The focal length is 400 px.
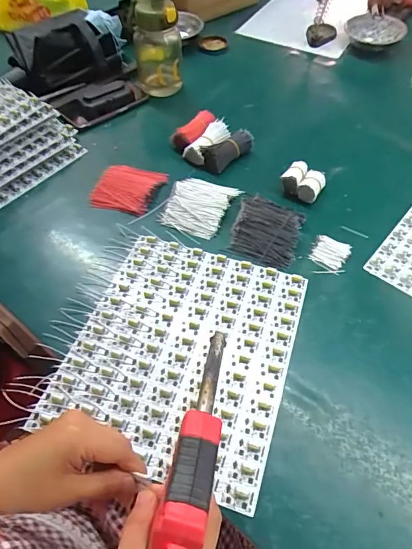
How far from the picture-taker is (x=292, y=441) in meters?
0.419

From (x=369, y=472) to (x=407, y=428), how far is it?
0.066 m

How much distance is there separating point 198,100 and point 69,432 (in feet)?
2.313

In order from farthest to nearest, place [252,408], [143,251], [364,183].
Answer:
[364,183] → [143,251] → [252,408]

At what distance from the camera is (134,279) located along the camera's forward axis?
1.762ft

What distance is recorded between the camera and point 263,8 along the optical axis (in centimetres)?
96.9

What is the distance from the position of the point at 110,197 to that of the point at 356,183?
396 millimetres

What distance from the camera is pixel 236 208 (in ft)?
2.009

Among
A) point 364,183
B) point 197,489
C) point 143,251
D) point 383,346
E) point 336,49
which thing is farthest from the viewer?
point 336,49

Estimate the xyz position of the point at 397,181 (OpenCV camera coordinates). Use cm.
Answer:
(31.4, -15.3, 66.3)

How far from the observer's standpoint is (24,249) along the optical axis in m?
0.578

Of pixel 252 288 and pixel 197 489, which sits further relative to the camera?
pixel 252 288

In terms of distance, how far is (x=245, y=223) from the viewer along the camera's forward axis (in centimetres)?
58.7

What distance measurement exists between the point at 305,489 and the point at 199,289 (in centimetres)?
25.6

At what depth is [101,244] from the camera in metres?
0.577

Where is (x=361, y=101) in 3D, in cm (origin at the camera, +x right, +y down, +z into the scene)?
(30.0, -33.4, 78.4)

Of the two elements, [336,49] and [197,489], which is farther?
[336,49]

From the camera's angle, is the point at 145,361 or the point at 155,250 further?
the point at 155,250

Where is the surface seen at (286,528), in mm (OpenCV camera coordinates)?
(74, 235, 371)

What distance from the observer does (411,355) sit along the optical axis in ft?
1.574

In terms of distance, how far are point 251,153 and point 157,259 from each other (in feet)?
0.930

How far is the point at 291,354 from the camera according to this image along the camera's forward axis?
1.563 feet

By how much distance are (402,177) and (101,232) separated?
492 millimetres
